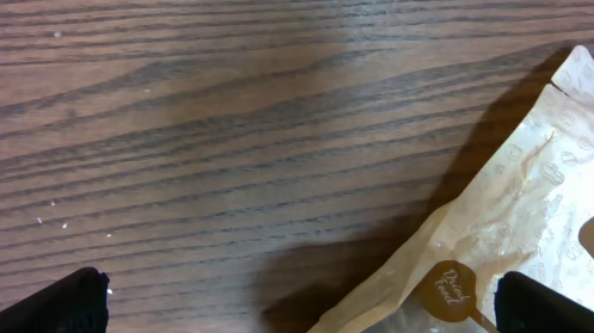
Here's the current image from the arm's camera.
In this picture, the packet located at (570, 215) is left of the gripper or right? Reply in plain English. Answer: The packet located at (570, 215) lies to the gripper's right.
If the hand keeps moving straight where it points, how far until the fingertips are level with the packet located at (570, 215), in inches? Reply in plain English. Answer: Projected onto the approach axis, the distance from the fingertips to the packet located at (570, 215) comes to 1.7 inches.
